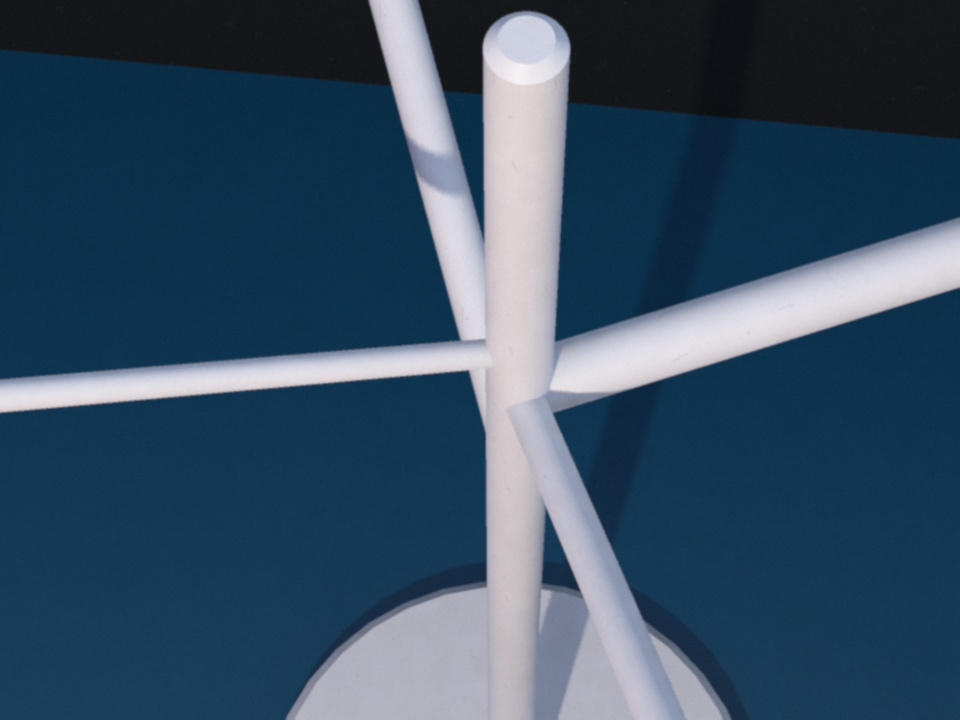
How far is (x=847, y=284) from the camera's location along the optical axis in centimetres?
41.9

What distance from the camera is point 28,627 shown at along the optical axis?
0.732 metres

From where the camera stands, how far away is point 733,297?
1.379 ft

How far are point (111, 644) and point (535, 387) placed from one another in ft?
1.156

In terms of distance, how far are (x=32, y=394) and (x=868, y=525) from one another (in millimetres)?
426

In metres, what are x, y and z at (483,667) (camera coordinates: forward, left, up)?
(0.711, -0.001, -0.094)

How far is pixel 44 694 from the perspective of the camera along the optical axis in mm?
723

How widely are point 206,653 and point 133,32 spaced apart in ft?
0.725

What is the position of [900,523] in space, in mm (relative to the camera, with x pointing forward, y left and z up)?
(746, -134, -52)

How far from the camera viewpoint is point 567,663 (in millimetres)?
712

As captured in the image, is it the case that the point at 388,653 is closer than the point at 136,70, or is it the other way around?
the point at 388,653

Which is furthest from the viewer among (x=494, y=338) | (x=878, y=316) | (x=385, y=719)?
(x=878, y=316)

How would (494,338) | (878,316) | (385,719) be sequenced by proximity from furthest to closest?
(878,316), (385,719), (494,338)

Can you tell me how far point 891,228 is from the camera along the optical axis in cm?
79.2

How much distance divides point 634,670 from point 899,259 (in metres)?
0.101

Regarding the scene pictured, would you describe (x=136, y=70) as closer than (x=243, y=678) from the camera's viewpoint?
No

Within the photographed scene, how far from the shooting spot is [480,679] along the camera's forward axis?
709 mm

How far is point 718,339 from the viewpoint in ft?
1.374

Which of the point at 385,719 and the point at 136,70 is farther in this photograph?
the point at 136,70

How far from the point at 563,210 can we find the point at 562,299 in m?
0.034

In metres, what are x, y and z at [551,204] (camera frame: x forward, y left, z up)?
(0.354, -0.011, 0.024)

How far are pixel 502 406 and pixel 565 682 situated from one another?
1.000ft

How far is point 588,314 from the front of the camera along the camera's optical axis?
778 mm
